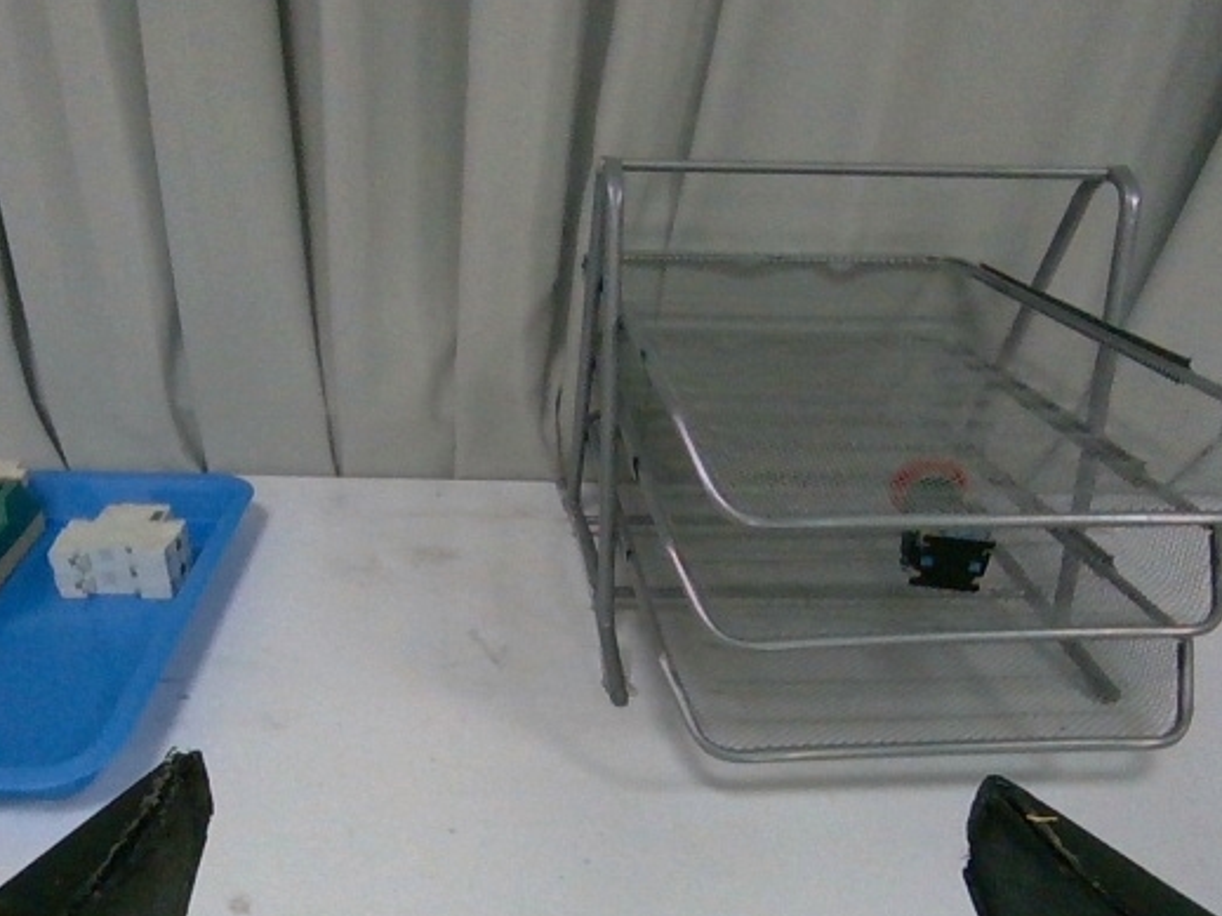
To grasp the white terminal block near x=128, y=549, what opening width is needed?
It's about 3.2 in across.
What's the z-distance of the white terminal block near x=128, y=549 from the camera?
Around 22.3 in.
